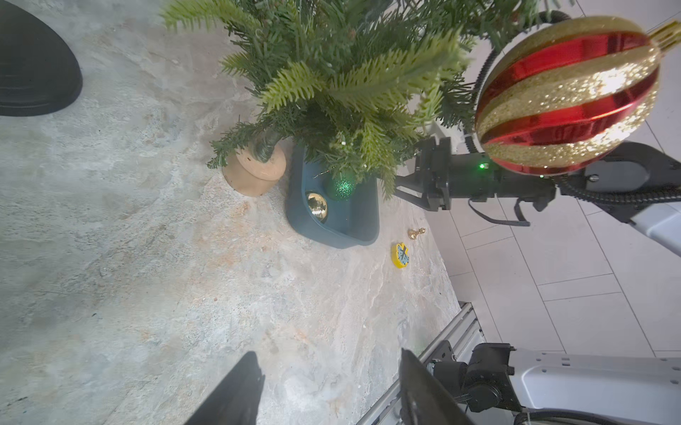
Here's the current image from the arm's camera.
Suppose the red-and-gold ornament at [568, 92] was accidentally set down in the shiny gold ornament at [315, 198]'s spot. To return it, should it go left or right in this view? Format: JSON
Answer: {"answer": "right"}
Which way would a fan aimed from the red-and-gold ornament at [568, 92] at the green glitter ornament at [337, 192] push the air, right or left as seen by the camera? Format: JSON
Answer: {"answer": "left"}
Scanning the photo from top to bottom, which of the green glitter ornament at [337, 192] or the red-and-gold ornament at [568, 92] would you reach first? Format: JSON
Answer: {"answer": "the red-and-gold ornament"}
